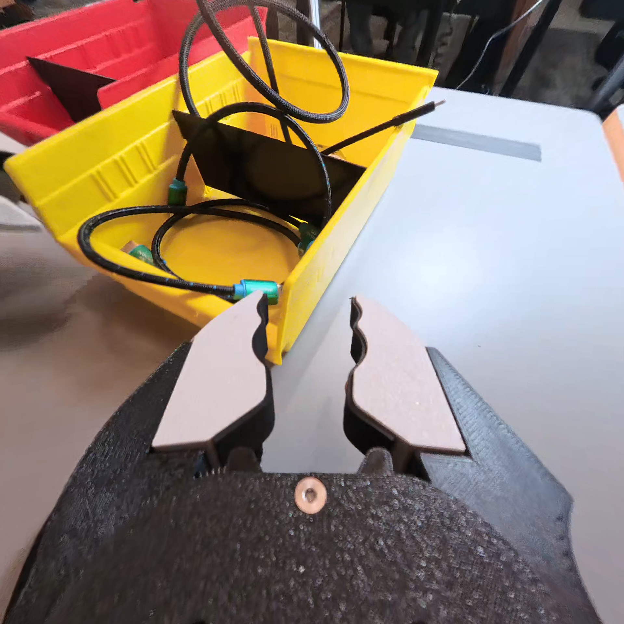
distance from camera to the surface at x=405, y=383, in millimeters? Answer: 78
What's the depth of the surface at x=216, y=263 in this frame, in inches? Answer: 10.1
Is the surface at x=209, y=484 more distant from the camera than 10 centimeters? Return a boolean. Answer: false
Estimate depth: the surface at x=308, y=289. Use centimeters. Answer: 16.5
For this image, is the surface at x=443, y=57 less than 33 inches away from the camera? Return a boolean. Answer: false
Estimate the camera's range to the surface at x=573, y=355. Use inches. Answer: 8.3
